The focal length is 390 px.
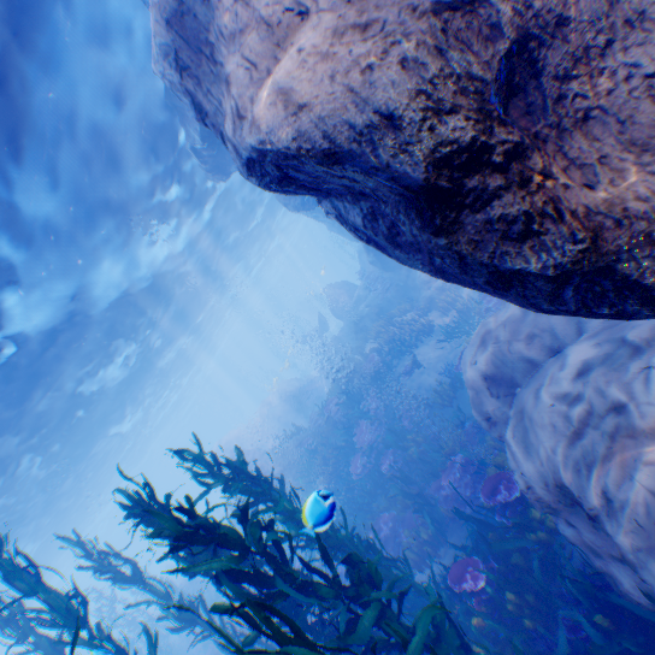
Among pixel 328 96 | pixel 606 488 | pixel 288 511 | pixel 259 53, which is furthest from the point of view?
pixel 288 511

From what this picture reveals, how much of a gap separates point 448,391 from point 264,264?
39.4 meters

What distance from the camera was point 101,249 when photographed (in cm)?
1245

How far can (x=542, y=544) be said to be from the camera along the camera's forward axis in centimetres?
663

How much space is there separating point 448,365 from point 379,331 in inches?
254

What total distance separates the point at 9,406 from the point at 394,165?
15858 mm

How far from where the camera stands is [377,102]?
8.06 ft

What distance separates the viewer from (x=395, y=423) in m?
14.8

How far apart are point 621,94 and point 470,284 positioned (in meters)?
1.90

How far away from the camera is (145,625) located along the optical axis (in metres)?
6.27

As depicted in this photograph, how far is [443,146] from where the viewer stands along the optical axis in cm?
250

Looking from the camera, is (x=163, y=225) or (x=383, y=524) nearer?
(x=383, y=524)

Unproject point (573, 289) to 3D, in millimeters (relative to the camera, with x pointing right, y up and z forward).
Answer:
(1710, 266, 2795)

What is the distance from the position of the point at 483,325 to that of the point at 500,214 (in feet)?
17.5

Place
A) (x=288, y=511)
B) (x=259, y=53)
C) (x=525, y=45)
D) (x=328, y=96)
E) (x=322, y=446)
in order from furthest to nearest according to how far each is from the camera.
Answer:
(x=322, y=446)
(x=288, y=511)
(x=259, y=53)
(x=525, y=45)
(x=328, y=96)

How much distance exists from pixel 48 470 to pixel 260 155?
79.7ft

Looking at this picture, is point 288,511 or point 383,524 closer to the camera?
point 288,511

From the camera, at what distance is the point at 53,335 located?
1276cm

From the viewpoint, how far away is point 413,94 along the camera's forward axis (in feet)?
8.20

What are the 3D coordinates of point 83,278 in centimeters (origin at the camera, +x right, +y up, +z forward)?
(-820, 164, 1245)

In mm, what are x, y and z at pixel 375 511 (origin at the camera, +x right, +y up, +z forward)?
(1627, -6440, 13706)

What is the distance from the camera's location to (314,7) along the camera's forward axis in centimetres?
319

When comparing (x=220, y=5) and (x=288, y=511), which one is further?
(x=288, y=511)
